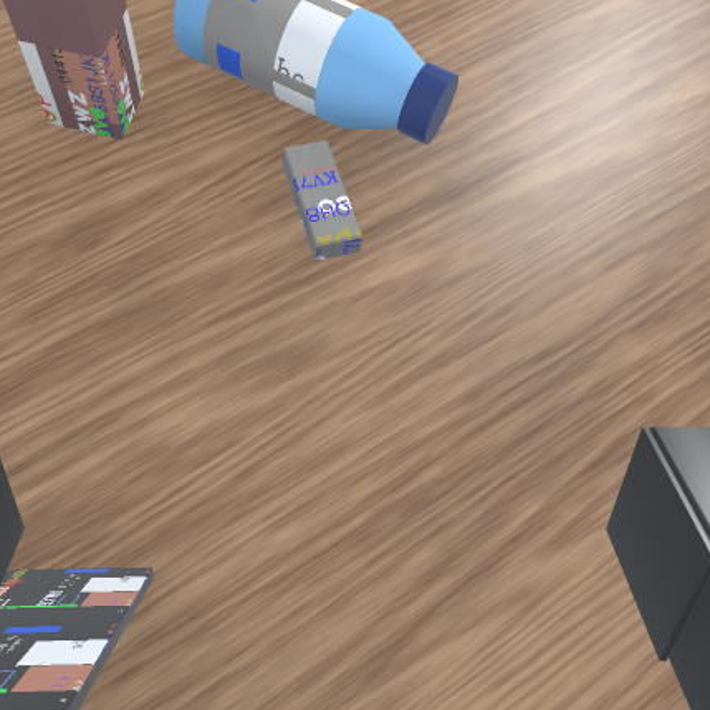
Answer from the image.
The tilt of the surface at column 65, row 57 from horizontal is 90°.
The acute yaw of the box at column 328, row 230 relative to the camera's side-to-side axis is 73°.
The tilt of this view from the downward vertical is 28°.
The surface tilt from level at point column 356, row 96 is 72°.
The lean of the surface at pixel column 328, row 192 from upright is 90°.
